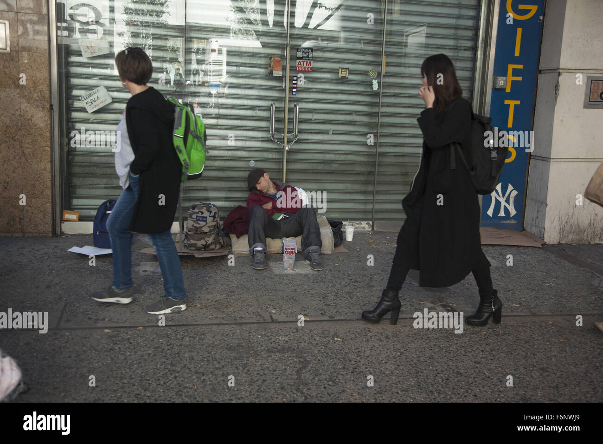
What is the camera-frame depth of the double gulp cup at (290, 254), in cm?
530.1
